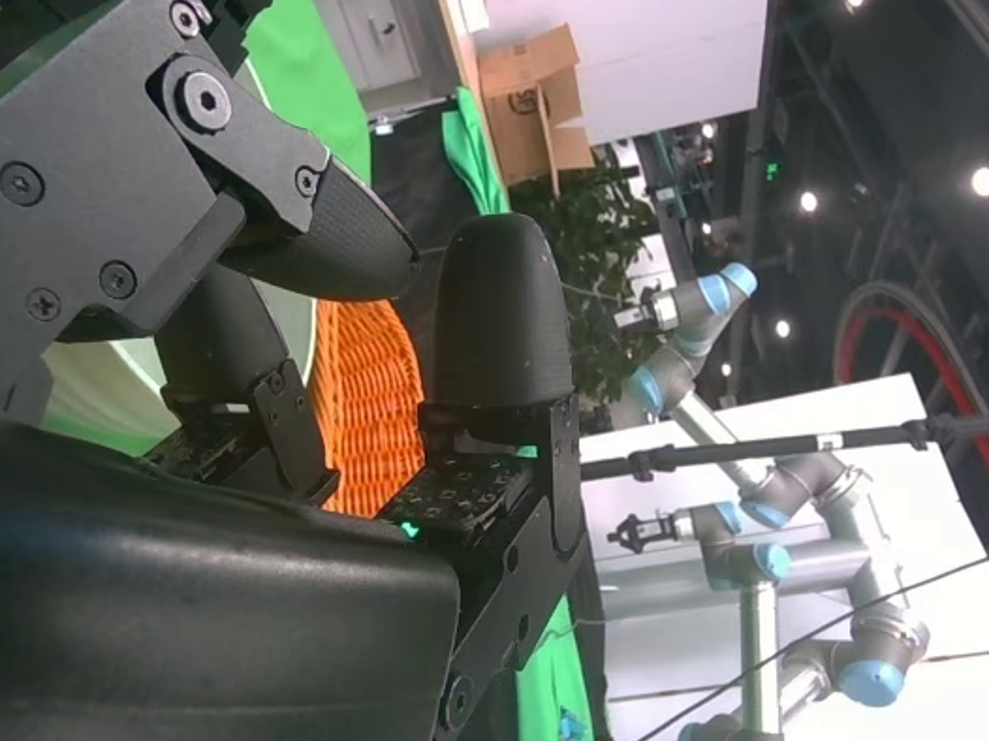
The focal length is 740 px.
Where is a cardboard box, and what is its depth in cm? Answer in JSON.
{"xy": [527, 79], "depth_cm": 251.7}
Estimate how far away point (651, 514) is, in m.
2.248
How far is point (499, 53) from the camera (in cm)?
261.6
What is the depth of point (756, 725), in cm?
139.1
